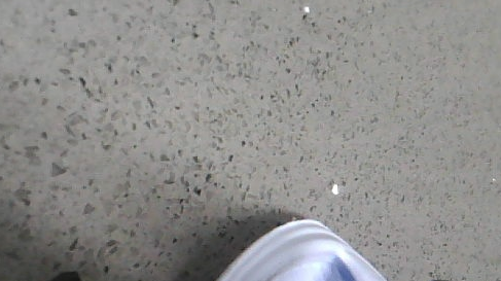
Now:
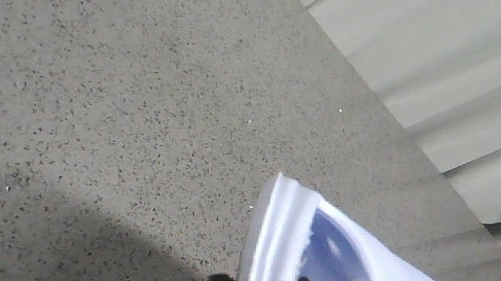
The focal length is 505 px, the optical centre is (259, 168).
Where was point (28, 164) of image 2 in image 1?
[328, 55]
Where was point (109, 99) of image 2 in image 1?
[408, 5]
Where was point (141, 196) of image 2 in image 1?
[409, 129]
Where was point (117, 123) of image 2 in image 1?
[408, 36]
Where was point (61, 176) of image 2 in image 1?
[351, 80]
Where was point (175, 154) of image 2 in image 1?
[446, 93]
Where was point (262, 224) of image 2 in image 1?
moved
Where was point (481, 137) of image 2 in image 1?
out of view
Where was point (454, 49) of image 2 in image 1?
out of view
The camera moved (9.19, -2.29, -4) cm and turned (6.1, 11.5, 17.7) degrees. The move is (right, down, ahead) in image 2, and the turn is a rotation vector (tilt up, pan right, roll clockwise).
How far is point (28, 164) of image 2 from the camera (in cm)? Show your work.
In image 1: (328, 55)
Lens distortion: small
Corrected for the turn = (328, 55) rotated by (-6.1, -11.5, -17.7) degrees = (199, 110)
Shift in x = 199 − 28 = 171 px
Pixels from centre = 199 − 259 = -60 px
Depth = (focal length × move right − pixels from centre × move ahead) / shift = (505 × 9.19 − (-60) × (-4)) / 171 = (4640.95 − 240) / 171 = 4400.95 / 171 = 25.7 cm
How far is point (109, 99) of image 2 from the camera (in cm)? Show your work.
In image 1: (408, 5)
Lens distortion: small
Corrected for the turn = (408, 5) rotated by (-6.1, -11.5, -17.7) degrees = (257, 46)
Shift in x = 257 − 109 = 148 px
Pixels from centre = 257 − 259 = -2 px
Depth = (focal length × move right − pixels from centre × move ahead) / shift = (505 × 9.19 − (-2) × (-4)) / 148 = (4640.95 − 8) / 148 = 4632.95 / 148 = 31.3 cm
